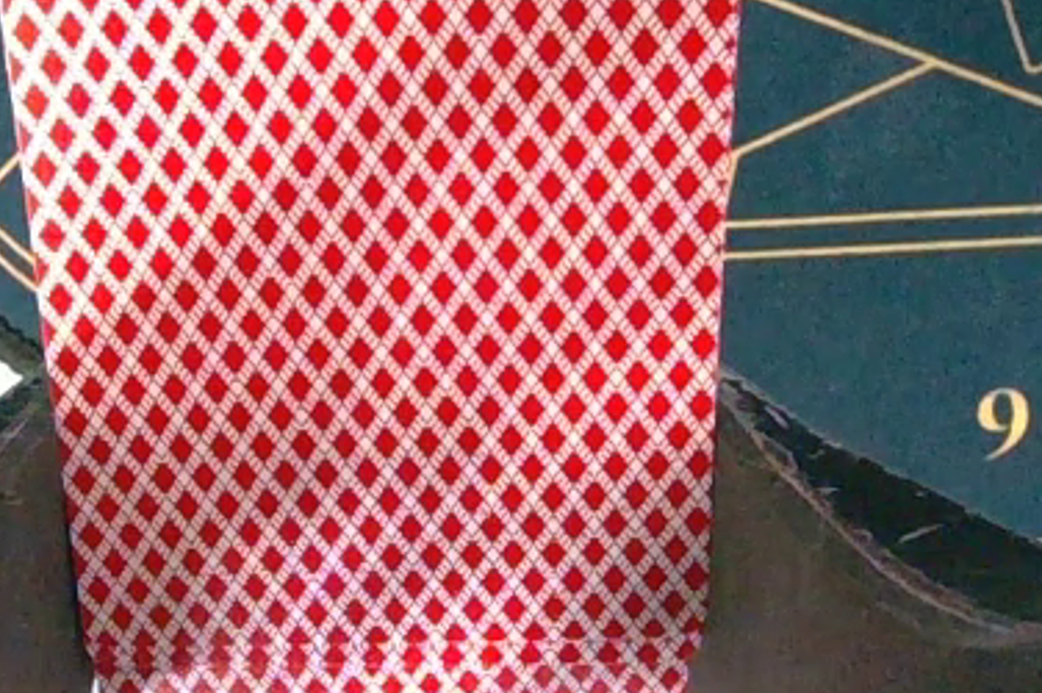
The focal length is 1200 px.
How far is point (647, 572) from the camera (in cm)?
7.6
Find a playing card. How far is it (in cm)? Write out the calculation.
Position in the image: (369, 62)
Endpoints: (37, 270), (720, 234)
Span in the image = sqrt((720 - 37)**2 + (270 - 234)**2) = 684 px
Real span ~ 6.2 cm
Distance = focal length * real span / span in the image = 1200 * 6.2 / 684 = 10.9 cm
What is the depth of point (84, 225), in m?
0.11
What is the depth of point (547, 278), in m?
0.11
